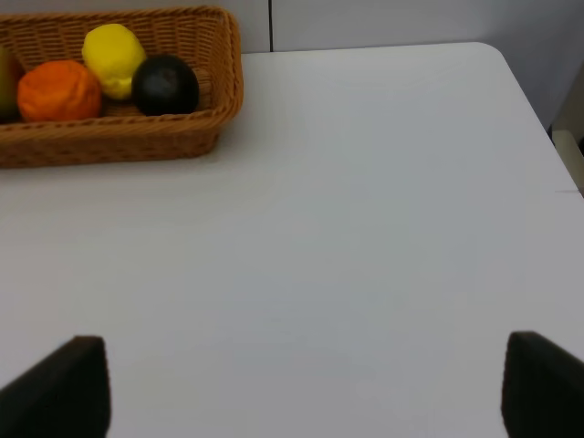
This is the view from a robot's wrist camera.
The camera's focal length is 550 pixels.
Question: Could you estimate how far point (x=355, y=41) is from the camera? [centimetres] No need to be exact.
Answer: 65 cm.

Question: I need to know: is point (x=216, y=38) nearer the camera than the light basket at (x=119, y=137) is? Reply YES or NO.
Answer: NO.

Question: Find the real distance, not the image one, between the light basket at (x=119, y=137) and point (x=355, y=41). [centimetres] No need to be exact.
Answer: 32 cm.

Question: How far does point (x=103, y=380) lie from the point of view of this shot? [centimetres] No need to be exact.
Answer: 12 cm.

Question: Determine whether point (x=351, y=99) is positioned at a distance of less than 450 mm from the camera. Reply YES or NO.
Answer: NO.

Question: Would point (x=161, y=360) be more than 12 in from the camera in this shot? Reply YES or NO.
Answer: YES.

